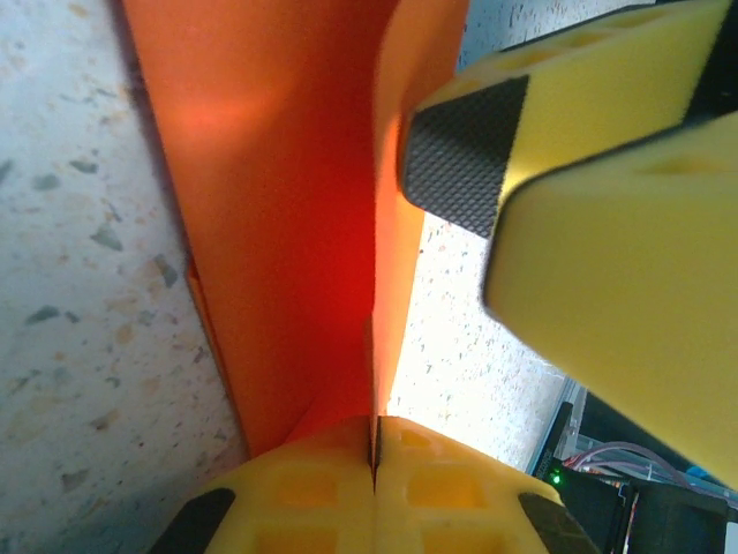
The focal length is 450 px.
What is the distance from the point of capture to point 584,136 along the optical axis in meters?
0.078

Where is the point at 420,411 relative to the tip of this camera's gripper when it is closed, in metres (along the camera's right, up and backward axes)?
(0.015, -0.009, -0.051)

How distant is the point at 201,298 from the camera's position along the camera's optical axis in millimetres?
64

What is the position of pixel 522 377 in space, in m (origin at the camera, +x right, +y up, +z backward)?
(0.094, -0.062, -0.272)

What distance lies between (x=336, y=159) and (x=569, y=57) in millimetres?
42

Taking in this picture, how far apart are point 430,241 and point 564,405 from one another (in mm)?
426

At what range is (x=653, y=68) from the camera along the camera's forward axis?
3.03 inches

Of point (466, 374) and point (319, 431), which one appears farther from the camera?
point (466, 374)

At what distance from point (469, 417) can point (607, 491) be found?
0.945ft

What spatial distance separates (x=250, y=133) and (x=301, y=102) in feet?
0.037

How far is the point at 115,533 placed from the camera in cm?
6.1

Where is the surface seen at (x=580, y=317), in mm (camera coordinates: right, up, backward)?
(20, -4, -42)

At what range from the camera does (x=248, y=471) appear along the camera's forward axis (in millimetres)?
68

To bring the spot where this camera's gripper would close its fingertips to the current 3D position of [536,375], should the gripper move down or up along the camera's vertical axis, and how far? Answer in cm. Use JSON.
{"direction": "down", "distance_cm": 3.4}

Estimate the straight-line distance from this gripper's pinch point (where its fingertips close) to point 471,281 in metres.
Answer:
0.079

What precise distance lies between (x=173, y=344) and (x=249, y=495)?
0.92 inches

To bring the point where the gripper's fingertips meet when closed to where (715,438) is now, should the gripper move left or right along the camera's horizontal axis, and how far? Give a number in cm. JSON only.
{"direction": "right", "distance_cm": 2.9}

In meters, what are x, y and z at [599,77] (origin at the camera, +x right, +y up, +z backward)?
(0.039, 0.033, -0.075)

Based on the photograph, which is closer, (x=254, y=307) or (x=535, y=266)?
(x=535, y=266)

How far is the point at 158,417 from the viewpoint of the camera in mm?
62

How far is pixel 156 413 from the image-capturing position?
6.2 cm

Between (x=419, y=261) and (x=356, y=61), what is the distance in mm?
56

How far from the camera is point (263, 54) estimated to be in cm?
6.1

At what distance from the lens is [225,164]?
6.0 centimetres

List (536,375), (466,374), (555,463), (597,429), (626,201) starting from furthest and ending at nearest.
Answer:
(597,429)
(555,463)
(536,375)
(466,374)
(626,201)

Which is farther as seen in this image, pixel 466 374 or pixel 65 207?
pixel 466 374

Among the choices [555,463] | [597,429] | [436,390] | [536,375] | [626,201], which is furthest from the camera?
[597,429]
